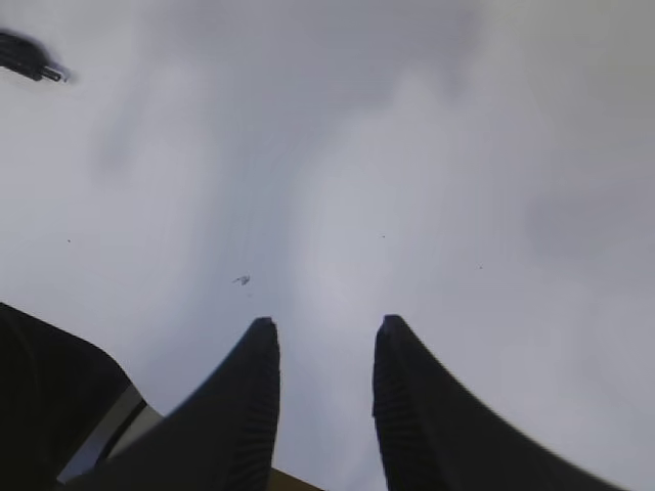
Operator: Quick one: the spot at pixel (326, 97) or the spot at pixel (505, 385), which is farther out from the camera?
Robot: spot at pixel (505, 385)
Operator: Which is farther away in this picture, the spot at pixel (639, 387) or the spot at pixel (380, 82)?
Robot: spot at pixel (639, 387)
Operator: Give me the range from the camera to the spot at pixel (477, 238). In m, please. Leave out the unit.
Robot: 0.277
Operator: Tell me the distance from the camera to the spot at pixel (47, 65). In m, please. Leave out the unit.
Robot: 0.249
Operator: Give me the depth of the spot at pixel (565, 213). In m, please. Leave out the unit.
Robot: 0.275
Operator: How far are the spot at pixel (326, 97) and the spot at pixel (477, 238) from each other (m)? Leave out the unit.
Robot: 0.112
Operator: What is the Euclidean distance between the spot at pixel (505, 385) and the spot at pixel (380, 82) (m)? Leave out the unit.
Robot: 0.188
